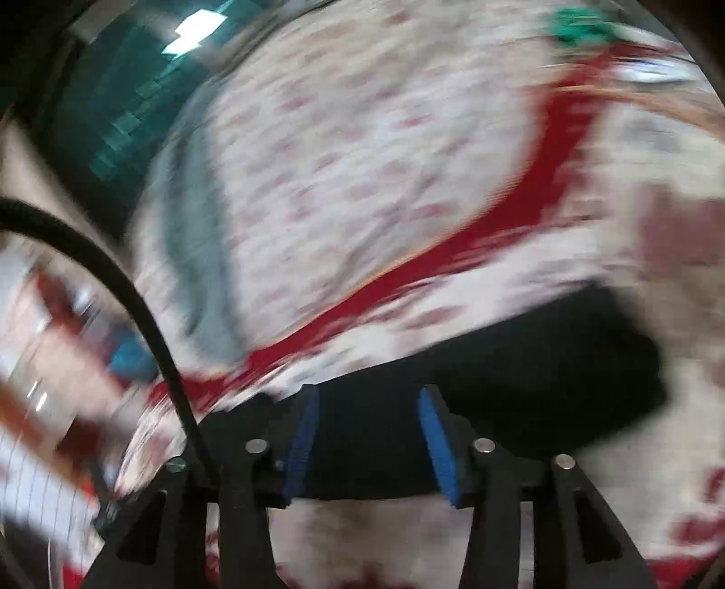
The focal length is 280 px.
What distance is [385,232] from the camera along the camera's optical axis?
43.2 centimetres

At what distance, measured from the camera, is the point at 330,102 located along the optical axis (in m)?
0.387

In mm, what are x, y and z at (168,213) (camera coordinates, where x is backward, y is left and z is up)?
(-532, 490, 270)

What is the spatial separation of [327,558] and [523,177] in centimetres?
49.2

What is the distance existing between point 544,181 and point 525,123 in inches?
4.32

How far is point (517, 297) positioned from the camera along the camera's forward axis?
0.226 m

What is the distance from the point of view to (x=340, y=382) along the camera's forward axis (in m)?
0.256

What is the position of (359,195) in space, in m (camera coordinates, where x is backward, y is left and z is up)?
(-0.430, 0.010, 0.209)

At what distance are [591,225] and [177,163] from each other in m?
0.782

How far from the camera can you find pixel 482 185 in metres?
0.360

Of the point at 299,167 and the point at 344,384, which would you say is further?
the point at 299,167

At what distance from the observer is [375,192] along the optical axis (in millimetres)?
417

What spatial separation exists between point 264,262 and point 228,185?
199mm

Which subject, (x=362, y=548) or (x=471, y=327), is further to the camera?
(x=471, y=327)

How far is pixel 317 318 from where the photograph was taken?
52.1cm

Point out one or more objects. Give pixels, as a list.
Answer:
- black cable [113, 281]
- black pants [521, 361]

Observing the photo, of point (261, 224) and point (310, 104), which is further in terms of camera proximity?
point (261, 224)

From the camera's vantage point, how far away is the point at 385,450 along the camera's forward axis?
0.194m
